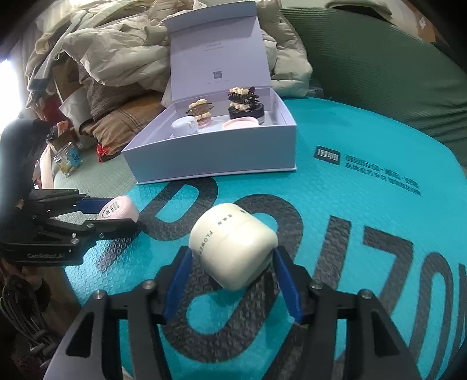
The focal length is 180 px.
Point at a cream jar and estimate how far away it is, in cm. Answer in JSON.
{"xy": [233, 245], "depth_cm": 10.2}
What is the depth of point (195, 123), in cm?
29.0
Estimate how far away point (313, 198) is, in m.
0.179
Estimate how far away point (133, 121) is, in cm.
36.6
